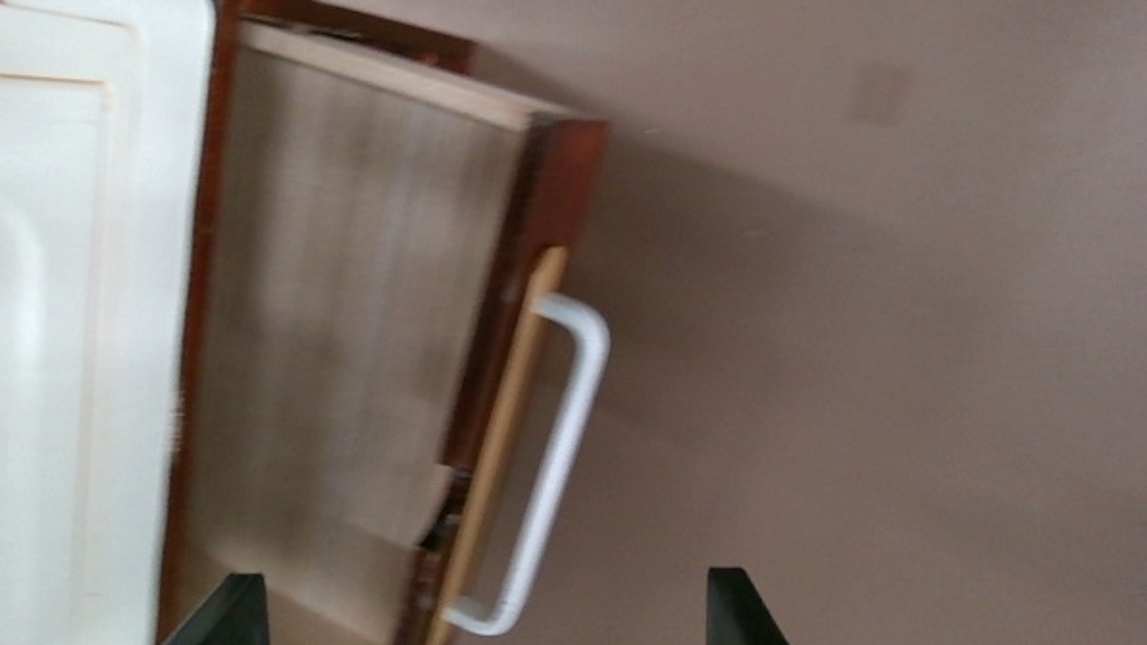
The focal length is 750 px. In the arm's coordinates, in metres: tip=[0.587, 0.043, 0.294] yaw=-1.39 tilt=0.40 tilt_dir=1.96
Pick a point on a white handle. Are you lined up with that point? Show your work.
White handle: at (572, 314)
Spot straight below the gripper: (712, 280)
Offset right in the image ≈ -0.032 m
Offset up in the image ≈ 0.012 m, ignoring height (the point only appears below the landing spot because of the viewpoint)
Image right, in the arm's axes = (cos(yaw), sin(yaw)) = (cos(-1.39), sin(-1.39)) = (0.180, -0.984)
Image up, in the arm's axes = (-sin(yaw), cos(yaw)) = (0.984, 0.180)
Move = offset right × image right + offset up × image up = -0.032 × (0.180, -0.984) + 0.012 × (0.984, 0.180) = (0.006, 0.034) m
New position = tip + move = (0.587, 0.043) + (0.006, 0.034) = (0.593, 0.077) m
Distance to move = √(0.006² + 0.034²) = 0.035 m
Lined up (within 0.02 m)? 0.035 ≥ 0.02, so no
